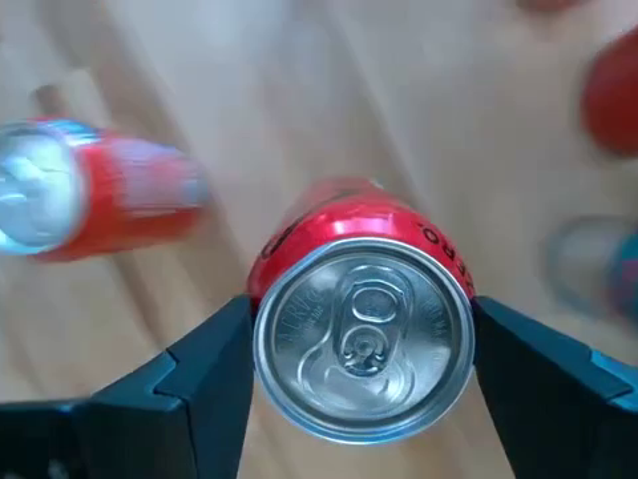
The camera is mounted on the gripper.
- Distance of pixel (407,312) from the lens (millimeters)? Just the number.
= 101
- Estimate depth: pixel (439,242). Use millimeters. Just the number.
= 104
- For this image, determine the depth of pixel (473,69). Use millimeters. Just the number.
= 232
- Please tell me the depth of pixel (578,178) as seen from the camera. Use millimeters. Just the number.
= 231
